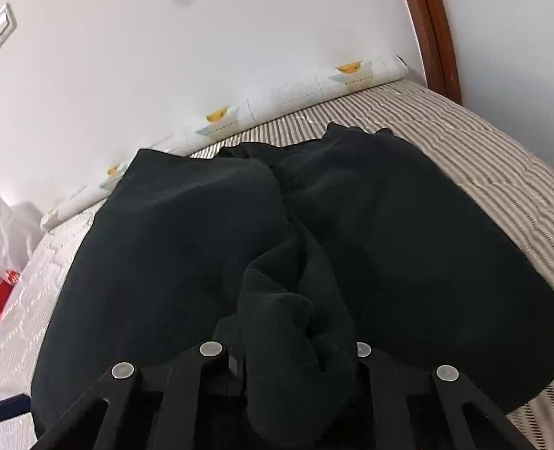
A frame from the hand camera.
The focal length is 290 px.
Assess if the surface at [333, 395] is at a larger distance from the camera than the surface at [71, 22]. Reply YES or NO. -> NO
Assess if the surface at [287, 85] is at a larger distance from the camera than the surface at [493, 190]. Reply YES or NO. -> YES
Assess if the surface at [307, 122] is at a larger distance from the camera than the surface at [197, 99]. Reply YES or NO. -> NO
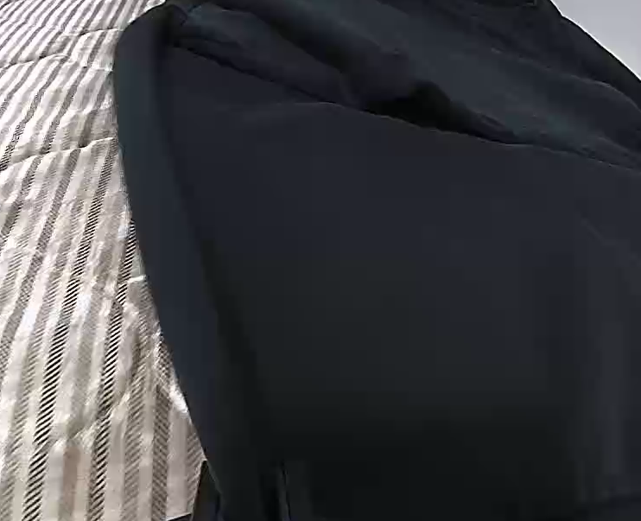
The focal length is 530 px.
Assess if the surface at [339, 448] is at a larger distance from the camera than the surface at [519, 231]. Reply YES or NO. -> NO
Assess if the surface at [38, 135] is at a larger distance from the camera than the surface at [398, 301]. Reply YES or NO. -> YES
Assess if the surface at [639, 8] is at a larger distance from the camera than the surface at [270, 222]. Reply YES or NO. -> YES
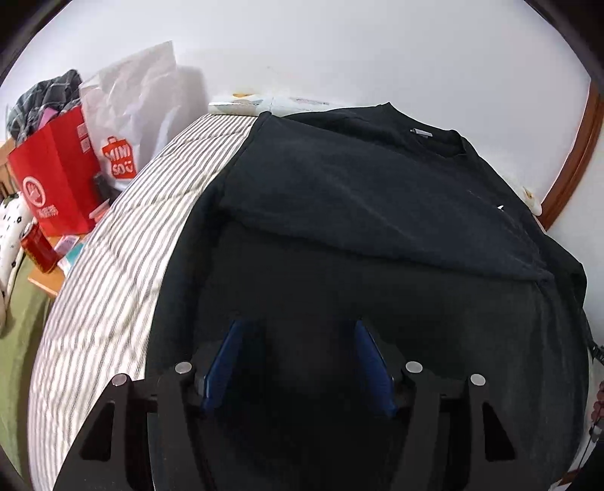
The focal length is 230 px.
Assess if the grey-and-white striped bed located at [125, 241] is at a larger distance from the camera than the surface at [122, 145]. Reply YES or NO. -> NO
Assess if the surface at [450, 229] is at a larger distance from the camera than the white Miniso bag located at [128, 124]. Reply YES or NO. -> NO
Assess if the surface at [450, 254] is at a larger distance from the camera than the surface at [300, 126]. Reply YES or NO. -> NO
